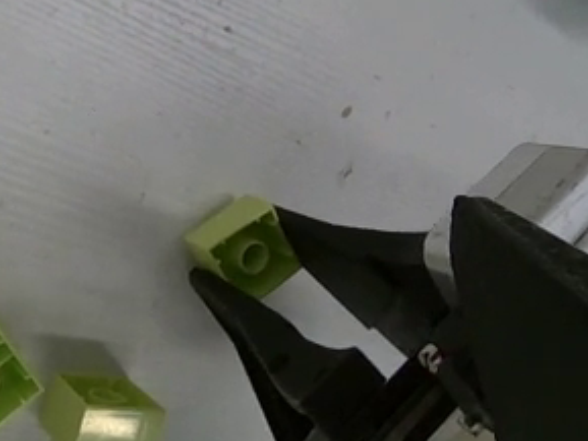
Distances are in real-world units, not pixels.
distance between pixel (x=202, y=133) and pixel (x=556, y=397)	21.7 centimeters
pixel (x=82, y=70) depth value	27.1 centimeters
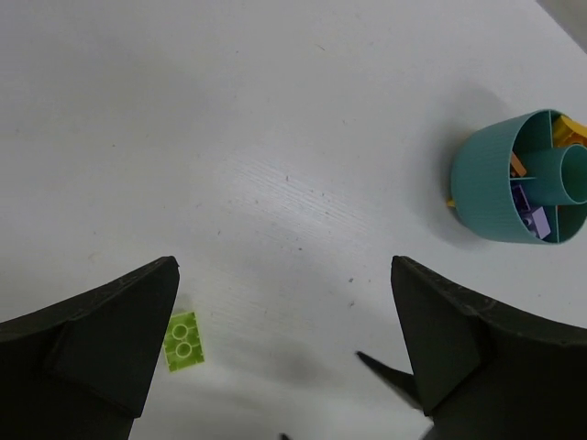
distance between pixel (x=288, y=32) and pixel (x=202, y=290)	27.3 centimeters
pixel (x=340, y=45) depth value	39.2 centimeters
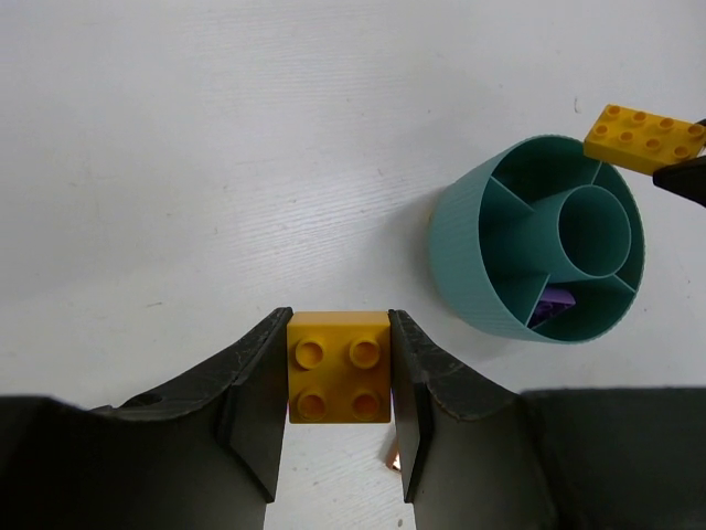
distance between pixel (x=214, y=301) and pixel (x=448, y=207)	18.7 centimeters
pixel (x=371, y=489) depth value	33.7 centimeters
